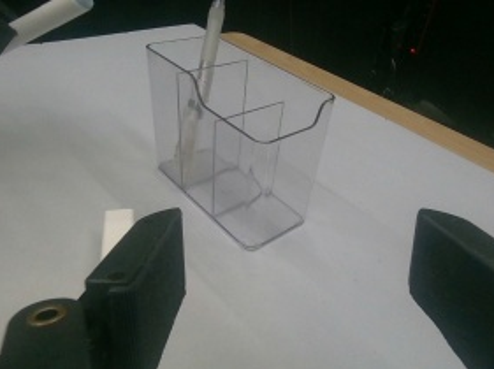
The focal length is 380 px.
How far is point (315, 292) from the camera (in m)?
0.244
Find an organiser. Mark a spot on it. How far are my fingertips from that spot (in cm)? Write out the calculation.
Where the fingertips would meet: at (286, 232), depth ≈ 11.2 cm
Organiser: at (218, 146), depth ≈ 23.8 cm
Ahead = object depth − fingertip depth = 23.8 − 11.2 = 12.6 cm
Right of the fingertips ≈ -3.2 cm
Down from the fingertips ≈ -4.6 cm
Total distance = √(ahead² + right² + down²) = √(12.6² + (-3.2)² + (-4.6)²) = 13.8 cm
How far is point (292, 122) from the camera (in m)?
0.264
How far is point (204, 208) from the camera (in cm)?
28.9
